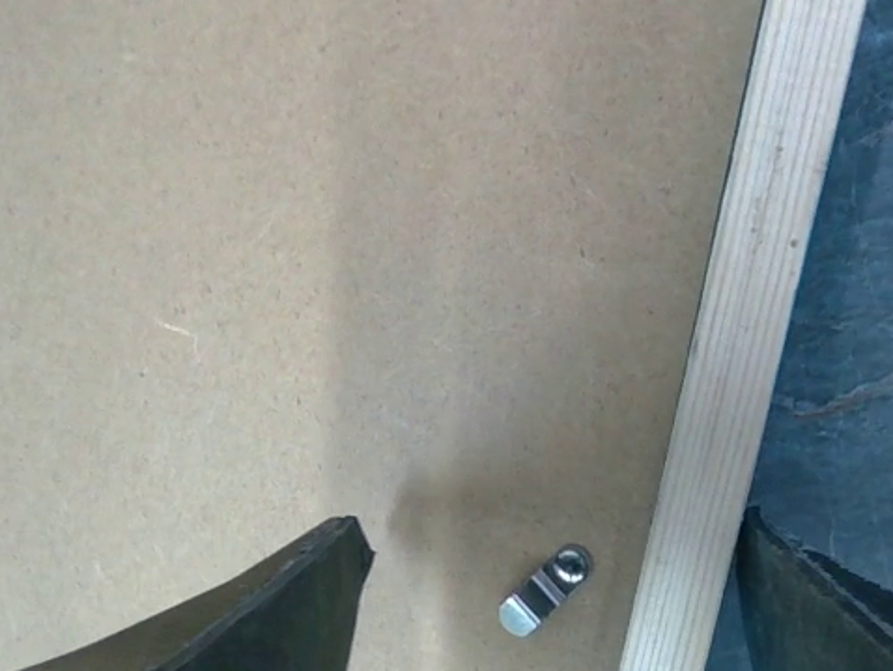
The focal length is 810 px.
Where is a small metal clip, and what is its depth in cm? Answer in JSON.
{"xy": [557, 578], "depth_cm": 15.7}
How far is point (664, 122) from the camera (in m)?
0.141
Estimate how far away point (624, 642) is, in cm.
15.6
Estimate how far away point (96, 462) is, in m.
0.182
